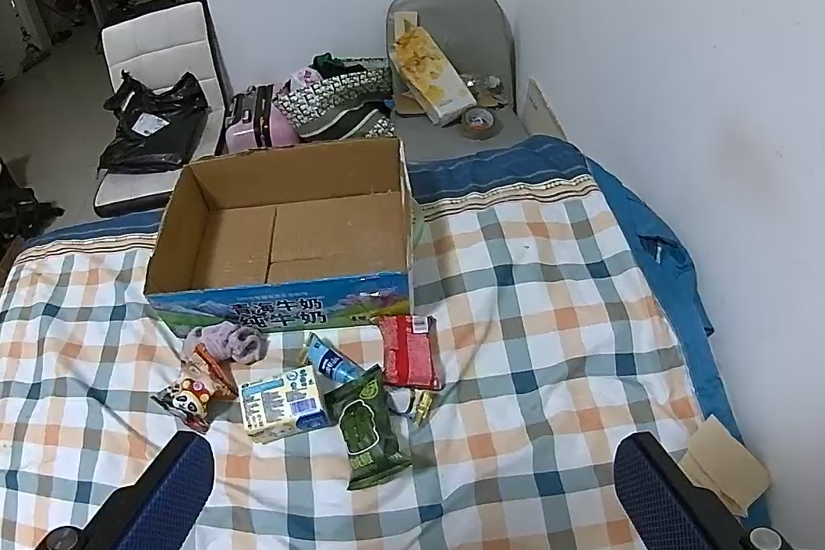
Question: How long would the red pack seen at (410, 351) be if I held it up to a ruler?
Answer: 3.6 inches, roughly.

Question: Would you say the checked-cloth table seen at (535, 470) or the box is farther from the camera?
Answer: My answer is the box.

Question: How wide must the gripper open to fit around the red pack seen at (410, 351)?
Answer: That'd be about 2.5 inches.

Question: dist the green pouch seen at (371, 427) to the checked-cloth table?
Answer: Just about 7.5 inches.

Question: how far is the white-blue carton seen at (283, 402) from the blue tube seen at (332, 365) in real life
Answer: I'd say 3.1 inches.

